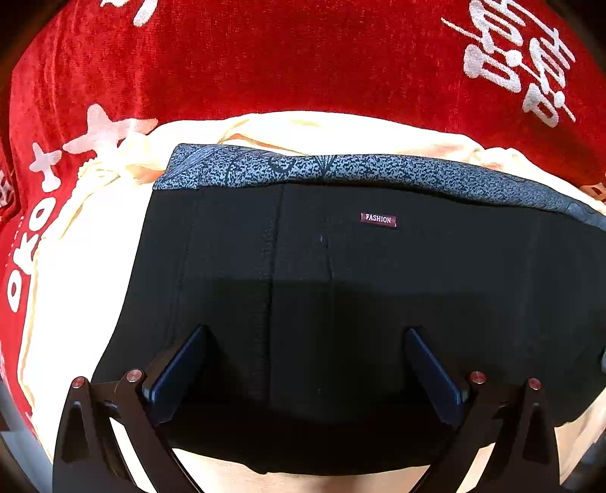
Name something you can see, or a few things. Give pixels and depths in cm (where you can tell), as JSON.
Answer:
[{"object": "small FASHION label", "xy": [378, 219], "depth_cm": 13.4}, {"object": "red blanket", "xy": [265, 57], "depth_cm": 12.7}, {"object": "blue patterned waistband", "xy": [341, 168], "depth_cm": 14.2}, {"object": "cream cloth", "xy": [83, 265]}, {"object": "black pants", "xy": [341, 265], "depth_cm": 12.5}]

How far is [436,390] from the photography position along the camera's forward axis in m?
0.071

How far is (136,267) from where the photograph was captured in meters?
0.126

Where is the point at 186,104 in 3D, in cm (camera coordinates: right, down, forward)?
(-10.6, -13.8, 16.0)

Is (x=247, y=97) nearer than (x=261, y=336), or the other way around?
(x=261, y=336)

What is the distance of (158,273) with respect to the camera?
124 mm

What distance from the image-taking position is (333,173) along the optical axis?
142mm

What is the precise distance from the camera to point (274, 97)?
162 millimetres

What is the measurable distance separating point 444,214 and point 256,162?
5.24 inches

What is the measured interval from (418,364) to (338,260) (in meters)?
0.070

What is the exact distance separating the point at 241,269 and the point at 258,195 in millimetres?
49

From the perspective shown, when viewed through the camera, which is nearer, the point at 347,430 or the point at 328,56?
the point at 347,430

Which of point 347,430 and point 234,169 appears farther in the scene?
point 234,169

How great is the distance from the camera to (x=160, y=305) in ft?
0.384

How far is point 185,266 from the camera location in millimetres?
126

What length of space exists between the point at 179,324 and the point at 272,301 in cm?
5.5

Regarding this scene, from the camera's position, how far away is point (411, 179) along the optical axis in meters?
0.140

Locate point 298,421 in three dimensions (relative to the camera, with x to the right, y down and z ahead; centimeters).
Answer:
(-0.1, 8.3, 9.5)
